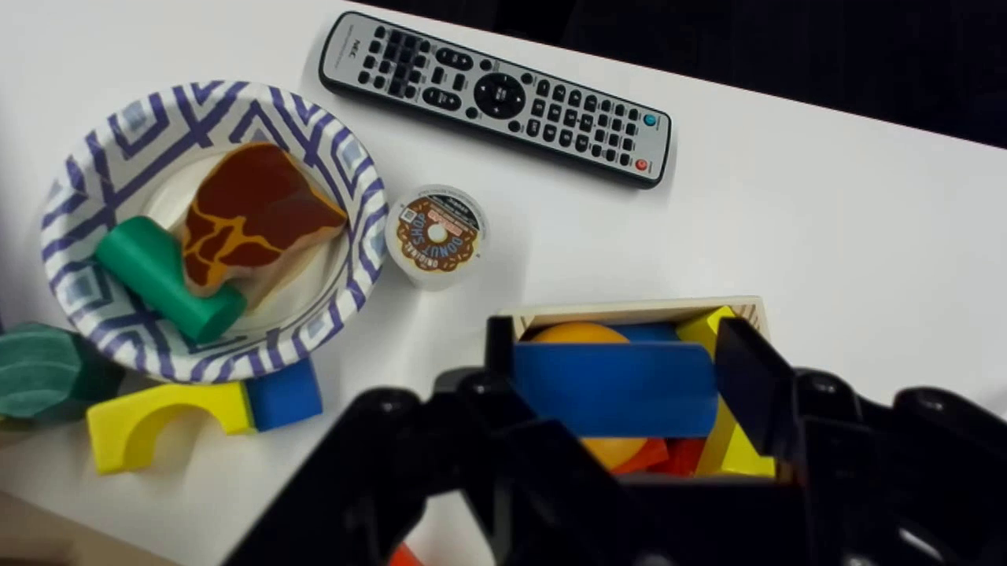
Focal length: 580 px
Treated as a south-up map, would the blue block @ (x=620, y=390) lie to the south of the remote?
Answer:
No
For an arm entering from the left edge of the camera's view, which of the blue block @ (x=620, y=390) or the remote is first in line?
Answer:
The remote
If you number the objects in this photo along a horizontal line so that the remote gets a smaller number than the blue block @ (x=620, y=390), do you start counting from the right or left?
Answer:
Left
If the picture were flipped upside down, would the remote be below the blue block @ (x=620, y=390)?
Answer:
Yes
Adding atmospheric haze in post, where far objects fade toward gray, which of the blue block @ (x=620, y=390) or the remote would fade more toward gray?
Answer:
The remote
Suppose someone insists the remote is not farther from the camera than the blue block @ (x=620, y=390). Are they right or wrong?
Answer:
Wrong
